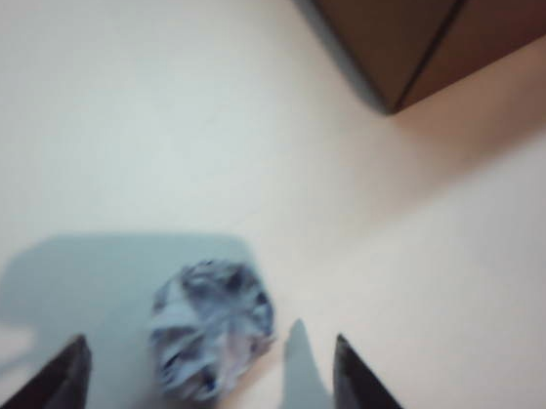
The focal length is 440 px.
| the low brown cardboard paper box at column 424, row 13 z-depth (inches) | 4 |
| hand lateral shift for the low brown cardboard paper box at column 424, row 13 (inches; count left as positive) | -2 |
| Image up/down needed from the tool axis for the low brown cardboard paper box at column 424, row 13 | up |
